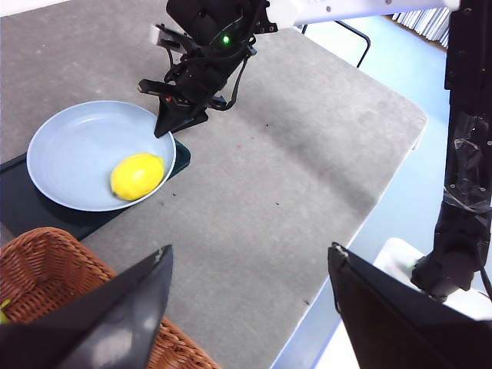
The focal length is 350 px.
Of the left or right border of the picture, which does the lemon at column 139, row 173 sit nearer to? Left.
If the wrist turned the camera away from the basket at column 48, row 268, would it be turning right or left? Right.
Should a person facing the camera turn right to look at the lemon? Yes.
